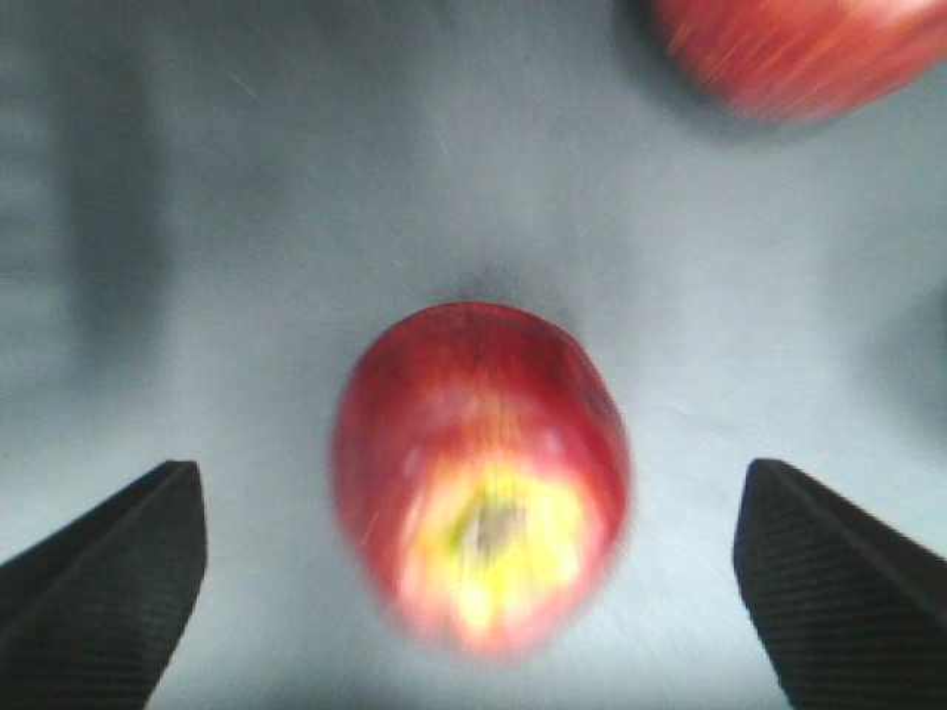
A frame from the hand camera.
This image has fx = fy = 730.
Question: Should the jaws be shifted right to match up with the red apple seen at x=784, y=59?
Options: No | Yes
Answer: Yes

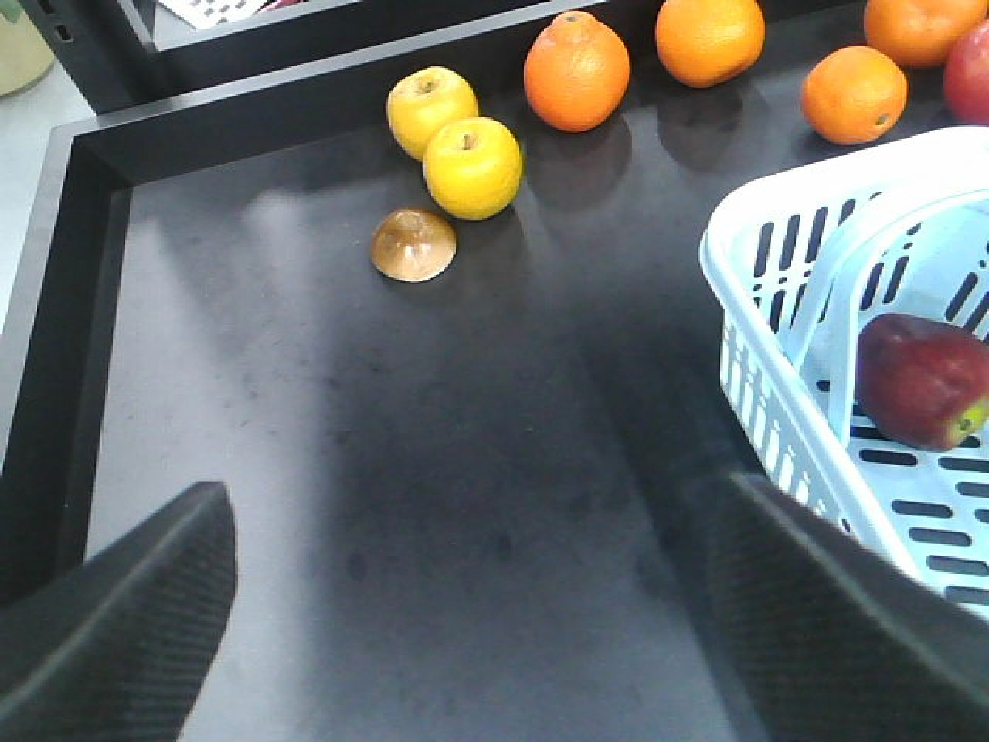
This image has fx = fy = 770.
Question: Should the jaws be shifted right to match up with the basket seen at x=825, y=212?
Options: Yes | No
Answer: Yes

